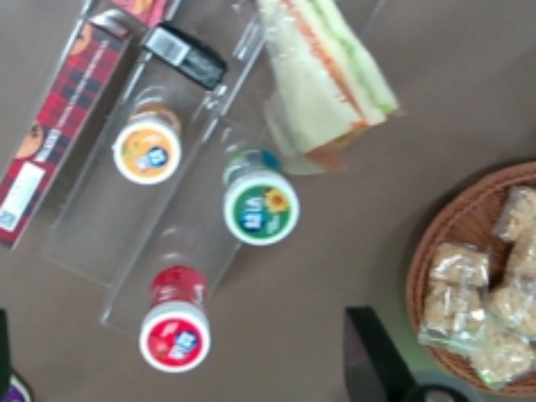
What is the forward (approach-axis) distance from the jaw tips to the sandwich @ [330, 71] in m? 0.264 m
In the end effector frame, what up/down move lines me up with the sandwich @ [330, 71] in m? 0.052 m up
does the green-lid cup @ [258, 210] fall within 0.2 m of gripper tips no
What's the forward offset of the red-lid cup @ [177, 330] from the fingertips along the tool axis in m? 0.276 m
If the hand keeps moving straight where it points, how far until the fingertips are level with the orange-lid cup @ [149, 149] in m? 0.322 m
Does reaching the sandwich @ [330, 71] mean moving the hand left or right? right
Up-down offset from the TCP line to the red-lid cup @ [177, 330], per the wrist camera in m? 0.151 m down
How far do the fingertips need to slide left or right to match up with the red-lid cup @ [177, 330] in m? 0.023 m left
